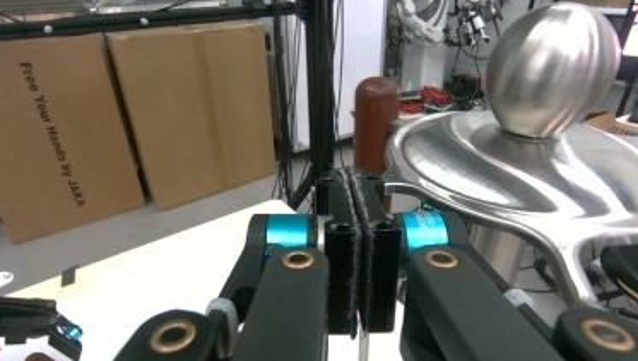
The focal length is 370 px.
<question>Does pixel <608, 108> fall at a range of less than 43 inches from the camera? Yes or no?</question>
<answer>No.</answer>
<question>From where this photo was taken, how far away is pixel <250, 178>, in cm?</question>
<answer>226.7</answer>
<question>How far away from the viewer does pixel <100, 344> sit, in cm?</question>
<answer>51.2</answer>
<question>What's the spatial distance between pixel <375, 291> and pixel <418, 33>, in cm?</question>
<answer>296.6</answer>
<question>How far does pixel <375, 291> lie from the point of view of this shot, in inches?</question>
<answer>3.4</answer>
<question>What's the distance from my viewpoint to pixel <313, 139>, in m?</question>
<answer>1.582</answer>
